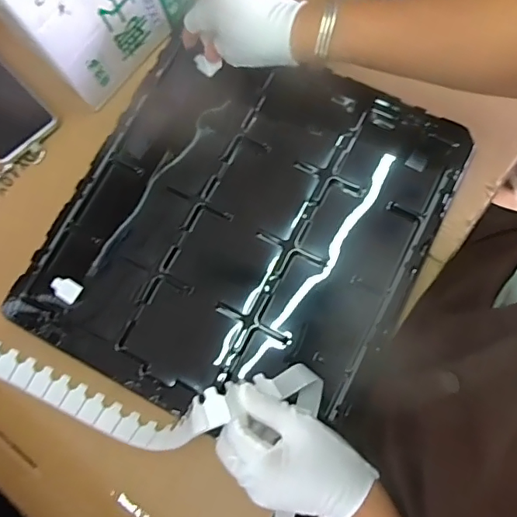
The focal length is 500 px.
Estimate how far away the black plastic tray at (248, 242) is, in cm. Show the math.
Endpoints: (348, 78), (157, 406)
True size ≈ 37.9 cm
Apparent size = √((348 − 157)² + (406 − 78)²) = 380 px
Depth = focal length × true size / apparent size = 500 × 37.9 / 380 = 49.9 cm
